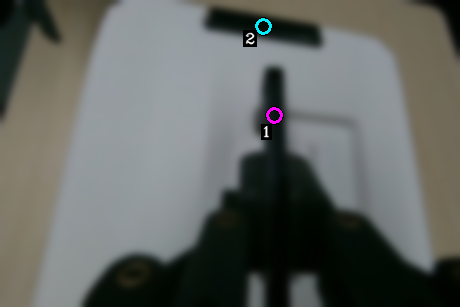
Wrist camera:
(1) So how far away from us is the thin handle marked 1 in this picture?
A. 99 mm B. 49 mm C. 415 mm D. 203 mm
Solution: A
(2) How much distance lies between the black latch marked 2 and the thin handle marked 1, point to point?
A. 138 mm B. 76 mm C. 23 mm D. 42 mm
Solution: B
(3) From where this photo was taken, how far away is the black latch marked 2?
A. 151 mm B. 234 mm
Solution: A
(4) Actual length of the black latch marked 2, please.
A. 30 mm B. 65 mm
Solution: B
